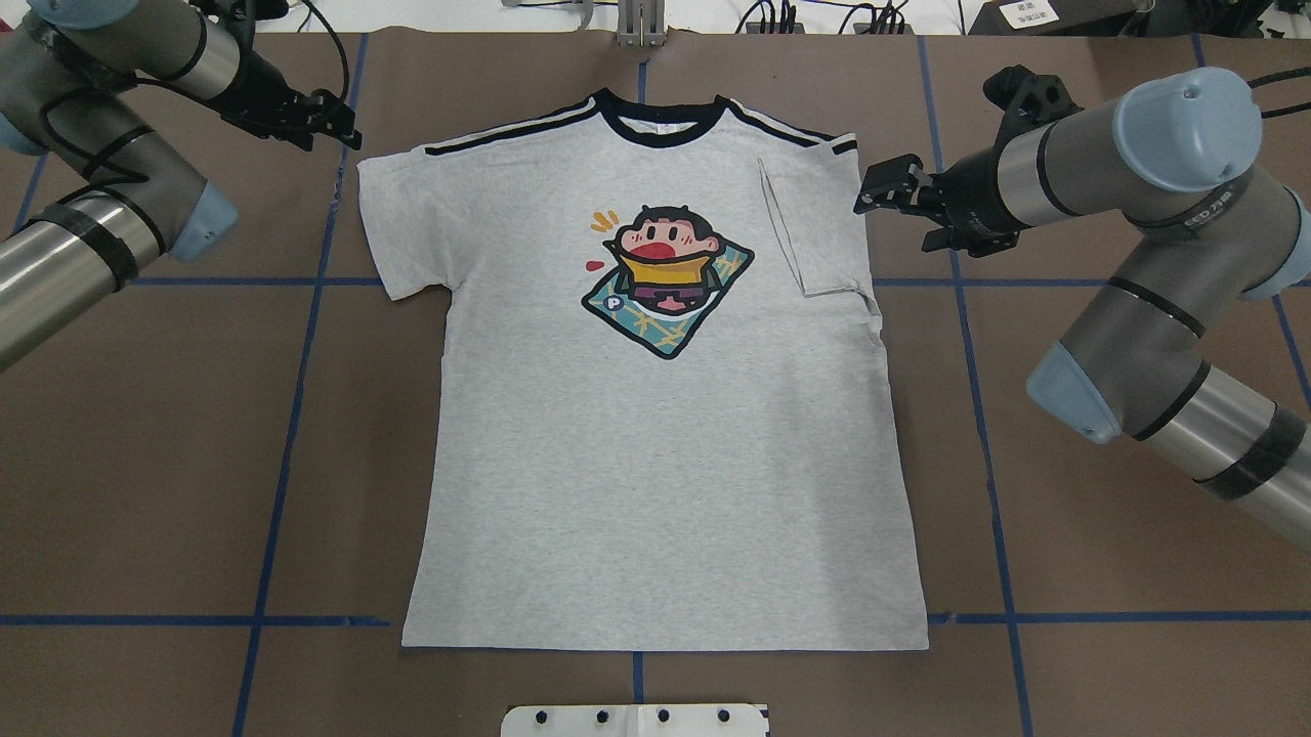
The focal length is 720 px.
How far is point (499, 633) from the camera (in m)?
0.747
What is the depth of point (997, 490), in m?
0.814
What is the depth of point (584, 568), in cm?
77.3
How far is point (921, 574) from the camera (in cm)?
77.8
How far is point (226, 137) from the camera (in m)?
0.971
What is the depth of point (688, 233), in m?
0.921
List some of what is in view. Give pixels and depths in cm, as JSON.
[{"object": "white mounting plate", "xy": [700, 720], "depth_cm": 71.1}]
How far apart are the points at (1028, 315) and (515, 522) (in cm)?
66.9
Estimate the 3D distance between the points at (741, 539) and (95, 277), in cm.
65.0
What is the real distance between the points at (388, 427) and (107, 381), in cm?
34.5
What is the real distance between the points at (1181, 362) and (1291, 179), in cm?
70.4
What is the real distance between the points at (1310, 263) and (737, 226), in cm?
56.4
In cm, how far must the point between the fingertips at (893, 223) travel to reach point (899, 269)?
17.4
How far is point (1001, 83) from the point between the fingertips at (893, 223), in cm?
17.6
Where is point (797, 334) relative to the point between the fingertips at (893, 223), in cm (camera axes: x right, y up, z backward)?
-7.6, -10.9, -12.7
